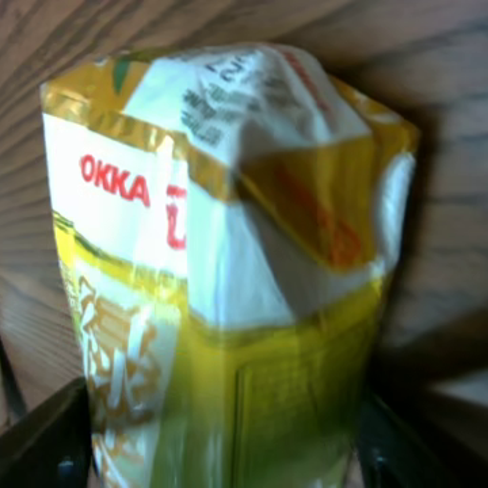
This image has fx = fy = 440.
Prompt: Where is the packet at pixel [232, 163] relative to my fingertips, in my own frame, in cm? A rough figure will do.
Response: Head 0 cm to the right, 6 cm up and 2 cm back.

